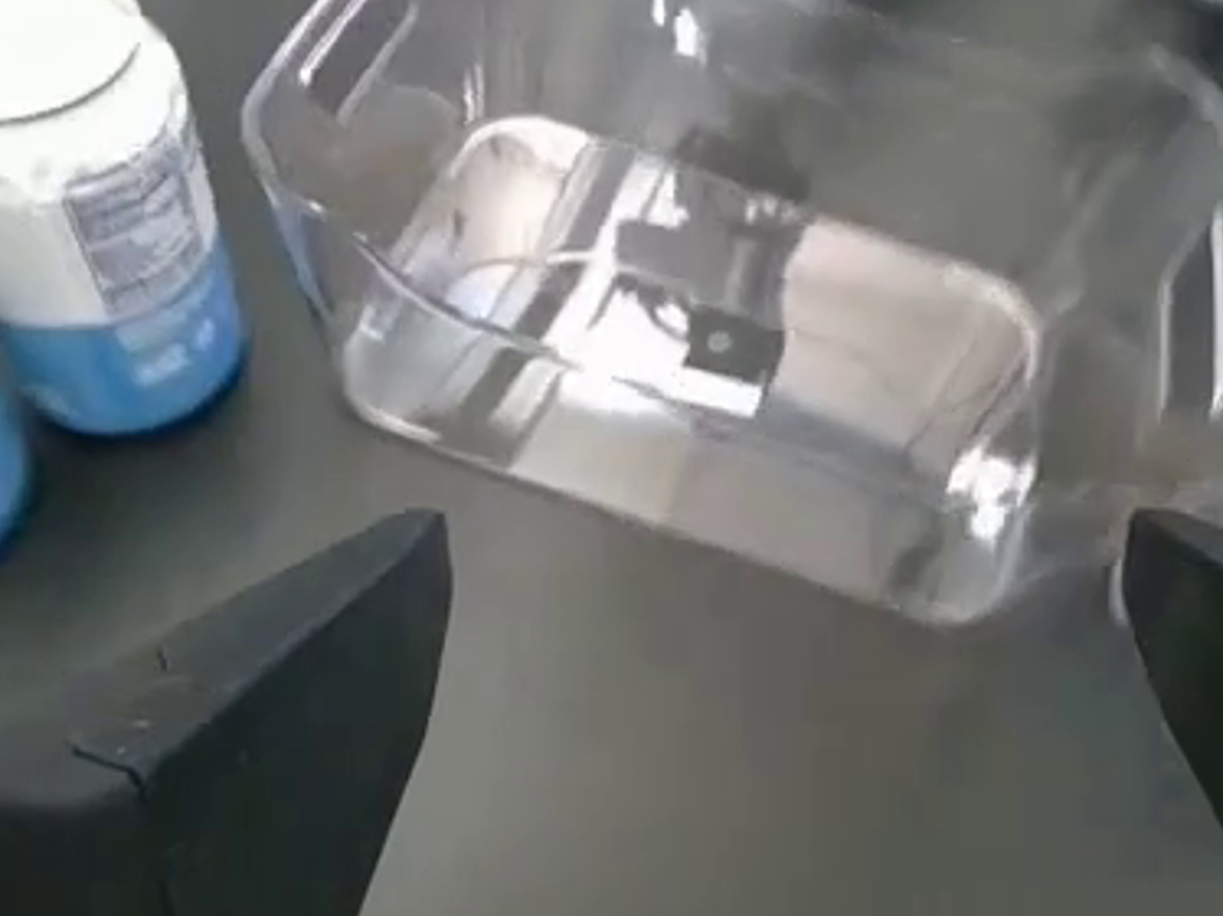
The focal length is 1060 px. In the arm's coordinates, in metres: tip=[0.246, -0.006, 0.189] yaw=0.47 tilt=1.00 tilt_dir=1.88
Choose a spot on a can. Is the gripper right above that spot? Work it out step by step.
Can: pixel (17, 96)
Where the gripper would land: (556, 906)
Offset right in the picture: about -0.136 m
Offset up in the picture: about 0.124 m
Picture right, in the arm's axes = (cos(yaw), sin(yaw)) = (cos(0.47), sin(0.47)) = (0.892, 0.453)
Picture up, in the arm's axes = (-sin(yaw), cos(yaw)) = (-0.453, 0.892)
Move = offset right * picture right + offset up * picture up = -0.136 * (0.892, 0.453) + 0.124 * (-0.453, 0.892) = (-0.177, 0.049) m
Target = tip + move = (0.246, -0.006) + (-0.177, 0.049) = (0.069, 0.043) m
Distance to move = sqrt((-0.177)^2 + 0.049^2) = 0.184 m
Lined up (within 0.02 m)? 0.184 >= 0.02, so no
